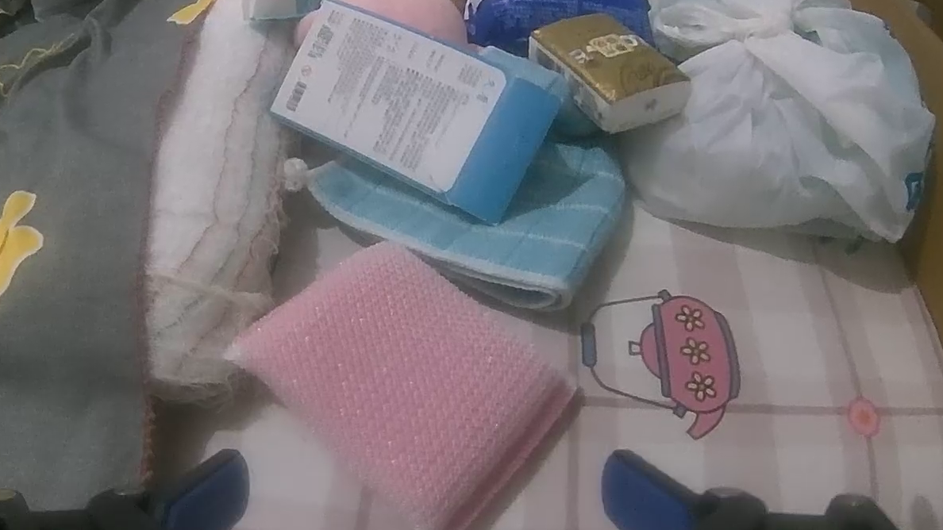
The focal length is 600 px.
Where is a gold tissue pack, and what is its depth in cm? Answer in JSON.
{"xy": [610, 71], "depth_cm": 26.7}
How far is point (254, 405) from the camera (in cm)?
24.2
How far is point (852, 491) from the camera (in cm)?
21.0
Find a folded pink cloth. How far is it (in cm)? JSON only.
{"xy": [411, 380], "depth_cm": 21.9}
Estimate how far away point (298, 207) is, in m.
0.301
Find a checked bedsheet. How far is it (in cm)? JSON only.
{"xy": [776, 436], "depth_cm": 22.8}
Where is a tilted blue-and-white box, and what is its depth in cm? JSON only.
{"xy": [411, 112], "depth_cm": 27.5}
